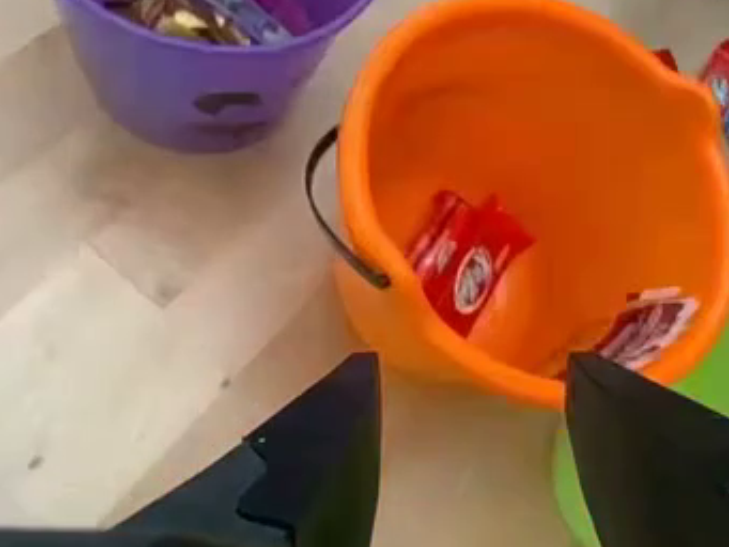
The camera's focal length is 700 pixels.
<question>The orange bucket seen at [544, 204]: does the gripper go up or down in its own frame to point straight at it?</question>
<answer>down</answer>
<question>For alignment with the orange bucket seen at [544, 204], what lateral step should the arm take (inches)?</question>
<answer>right: 2.4</answer>
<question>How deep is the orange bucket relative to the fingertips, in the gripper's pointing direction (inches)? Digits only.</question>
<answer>10.3</answer>
